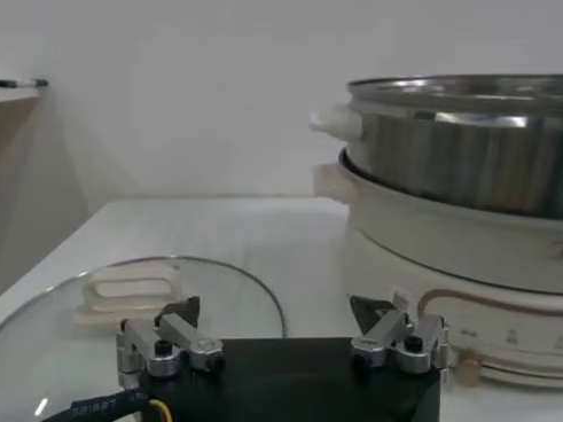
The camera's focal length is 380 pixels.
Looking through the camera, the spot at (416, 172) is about 28.7 centimeters away.
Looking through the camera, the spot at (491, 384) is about 30.9 centimeters away.
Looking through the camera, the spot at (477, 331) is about 29.1 centimeters away.
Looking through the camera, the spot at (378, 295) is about 34.9 centimeters away.
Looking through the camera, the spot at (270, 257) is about 50.6 centimeters away.
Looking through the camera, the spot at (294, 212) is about 64.9 centimeters away.
